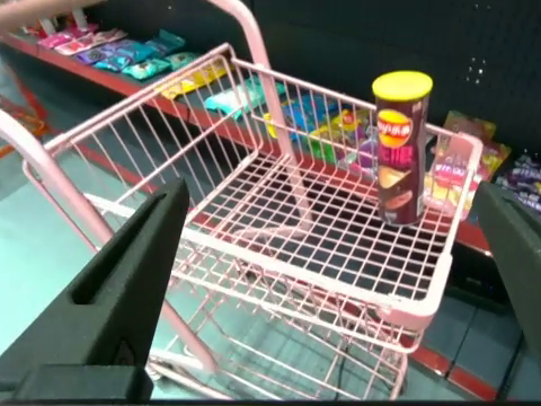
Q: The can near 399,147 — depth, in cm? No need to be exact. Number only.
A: 44
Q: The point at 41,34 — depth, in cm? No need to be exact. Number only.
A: 158
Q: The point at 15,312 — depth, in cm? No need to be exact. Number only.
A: 132
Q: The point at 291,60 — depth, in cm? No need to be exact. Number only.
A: 105
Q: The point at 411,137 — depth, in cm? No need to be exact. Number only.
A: 43
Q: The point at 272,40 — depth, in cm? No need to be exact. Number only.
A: 105
